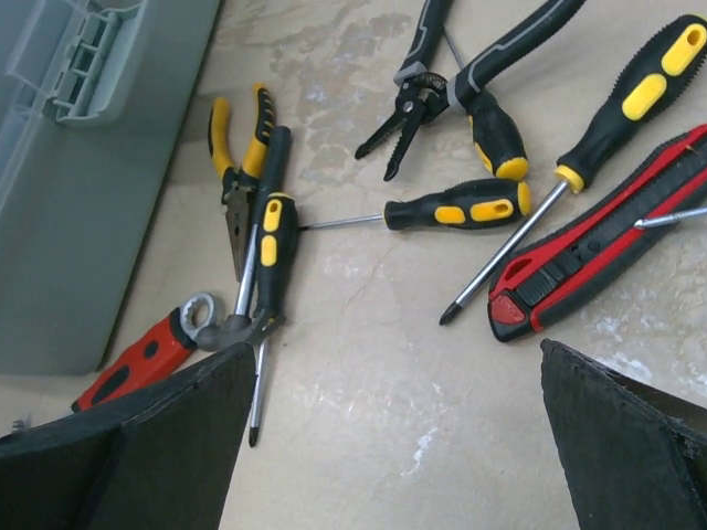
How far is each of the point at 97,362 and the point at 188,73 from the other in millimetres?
249

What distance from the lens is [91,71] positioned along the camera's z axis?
0.313m

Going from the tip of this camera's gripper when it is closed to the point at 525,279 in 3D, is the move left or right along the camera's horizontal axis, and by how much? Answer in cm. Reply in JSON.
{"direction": "right", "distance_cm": 7.0}

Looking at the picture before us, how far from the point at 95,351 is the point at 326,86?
261mm

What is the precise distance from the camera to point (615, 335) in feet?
0.700

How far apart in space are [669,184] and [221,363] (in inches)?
8.27

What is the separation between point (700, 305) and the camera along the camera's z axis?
0.657ft

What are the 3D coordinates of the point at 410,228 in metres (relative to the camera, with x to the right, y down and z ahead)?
(0.035, -0.022, 0.289)

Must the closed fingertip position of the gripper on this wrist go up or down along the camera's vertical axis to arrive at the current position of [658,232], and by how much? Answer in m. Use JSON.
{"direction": "up", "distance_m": 0.043}

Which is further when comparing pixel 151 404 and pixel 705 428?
pixel 151 404

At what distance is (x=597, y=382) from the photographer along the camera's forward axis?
0.327 feet

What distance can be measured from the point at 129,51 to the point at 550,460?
0.335 metres

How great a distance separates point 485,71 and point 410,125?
5.4 cm

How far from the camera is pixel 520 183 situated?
0.220 m

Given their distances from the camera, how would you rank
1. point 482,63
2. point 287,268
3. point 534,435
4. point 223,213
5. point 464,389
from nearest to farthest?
point 534,435, point 464,389, point 482,63, point 287,268, point 223,213

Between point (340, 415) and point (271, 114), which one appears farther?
point (271, 114)

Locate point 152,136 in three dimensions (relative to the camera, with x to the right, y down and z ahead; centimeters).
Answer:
(-15.6, -10.1, 39.4)

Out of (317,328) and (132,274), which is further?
(132,274)

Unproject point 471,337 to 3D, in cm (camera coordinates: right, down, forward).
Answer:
(6.2, 3.8, 24.8)

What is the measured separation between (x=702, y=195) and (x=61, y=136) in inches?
14.23

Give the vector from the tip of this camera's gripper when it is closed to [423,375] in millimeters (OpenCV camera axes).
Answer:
(24, 31, 106)

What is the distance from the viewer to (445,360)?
0.250m

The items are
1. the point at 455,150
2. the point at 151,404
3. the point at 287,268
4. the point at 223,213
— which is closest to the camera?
the point at 151,404

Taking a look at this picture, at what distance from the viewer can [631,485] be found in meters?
0.084

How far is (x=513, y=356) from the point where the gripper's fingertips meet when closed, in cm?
11.1

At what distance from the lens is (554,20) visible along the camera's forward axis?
24.3 centimetres

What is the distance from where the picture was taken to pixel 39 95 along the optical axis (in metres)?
0.304
